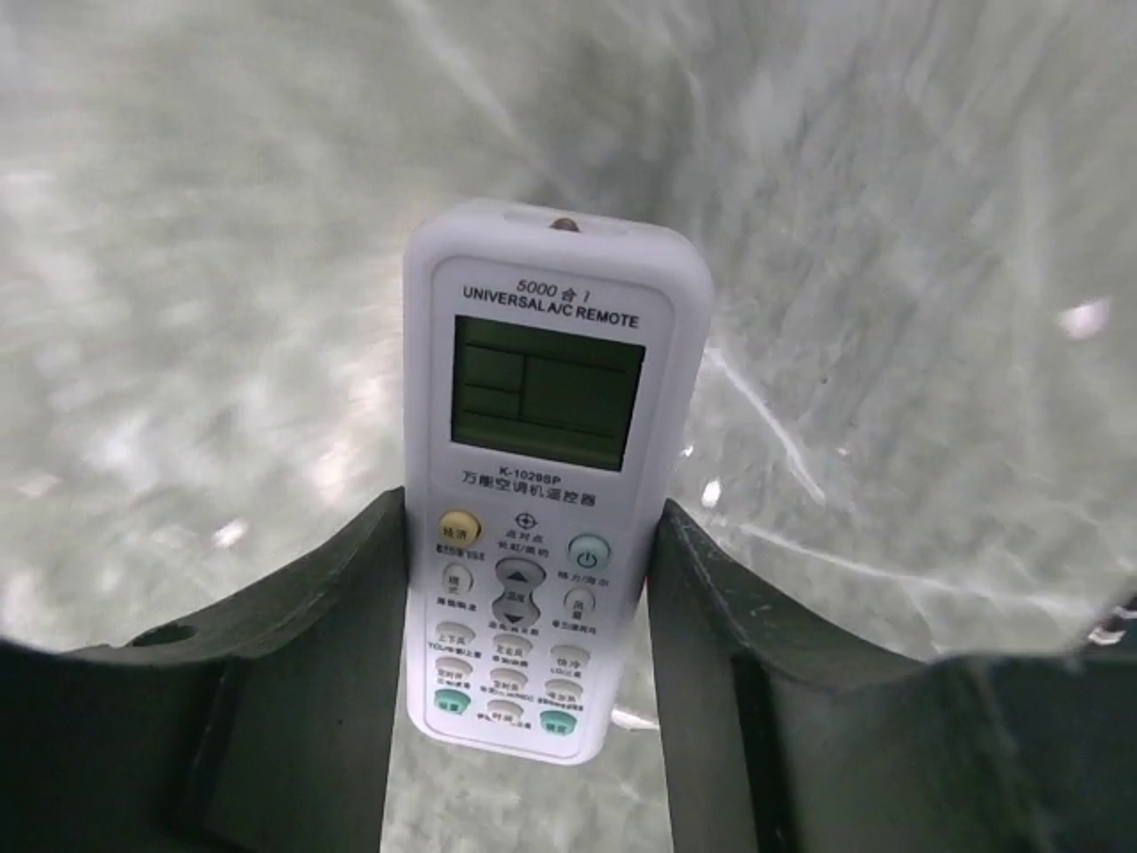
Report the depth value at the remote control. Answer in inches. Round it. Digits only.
5
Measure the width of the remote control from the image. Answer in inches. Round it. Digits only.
2
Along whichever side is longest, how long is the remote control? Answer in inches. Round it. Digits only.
3
